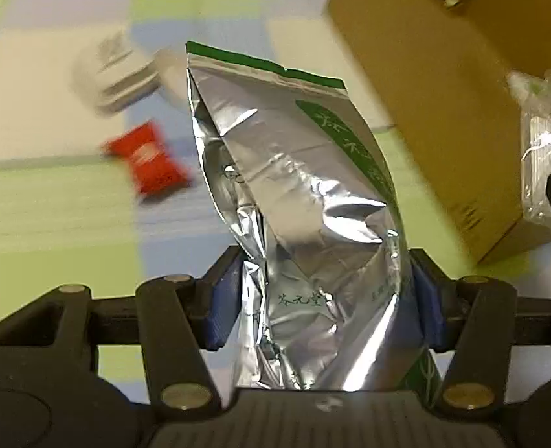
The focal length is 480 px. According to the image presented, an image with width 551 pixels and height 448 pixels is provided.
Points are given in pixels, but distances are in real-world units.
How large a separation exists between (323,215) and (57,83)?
34.2 cm

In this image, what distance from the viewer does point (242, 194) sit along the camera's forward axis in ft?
0.480

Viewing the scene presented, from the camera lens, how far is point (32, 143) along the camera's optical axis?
0.349m

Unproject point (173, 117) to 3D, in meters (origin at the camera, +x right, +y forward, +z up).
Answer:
(-0.086, 0.391, 0.086)

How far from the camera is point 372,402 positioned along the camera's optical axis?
0.211 ft

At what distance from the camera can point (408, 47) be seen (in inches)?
14.66

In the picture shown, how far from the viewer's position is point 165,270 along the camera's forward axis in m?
0.316

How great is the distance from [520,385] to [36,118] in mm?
426

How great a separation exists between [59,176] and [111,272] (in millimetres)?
92

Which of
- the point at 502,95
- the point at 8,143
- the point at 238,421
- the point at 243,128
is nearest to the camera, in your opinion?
the point at 238,421

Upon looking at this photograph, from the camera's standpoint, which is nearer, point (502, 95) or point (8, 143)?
point (502, 95)

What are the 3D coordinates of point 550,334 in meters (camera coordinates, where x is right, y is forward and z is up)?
(0.056, 0.088, -0.026)

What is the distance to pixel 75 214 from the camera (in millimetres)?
326

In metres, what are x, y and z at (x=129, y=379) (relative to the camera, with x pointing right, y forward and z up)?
(-0.088, 0.270, -0.095)

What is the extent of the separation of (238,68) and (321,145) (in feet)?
0.141

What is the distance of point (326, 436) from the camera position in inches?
2.30

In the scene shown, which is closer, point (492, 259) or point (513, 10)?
point (492, 259)

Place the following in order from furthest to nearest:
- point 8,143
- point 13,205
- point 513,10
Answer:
point 513,10, point 8,143, point 13,205

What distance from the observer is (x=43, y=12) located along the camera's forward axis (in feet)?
1.430

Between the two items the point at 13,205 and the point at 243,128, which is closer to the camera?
the point at 243,128

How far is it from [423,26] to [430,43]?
0.056ft

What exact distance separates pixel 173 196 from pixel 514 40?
437 mm

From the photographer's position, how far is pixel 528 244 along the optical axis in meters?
0.351
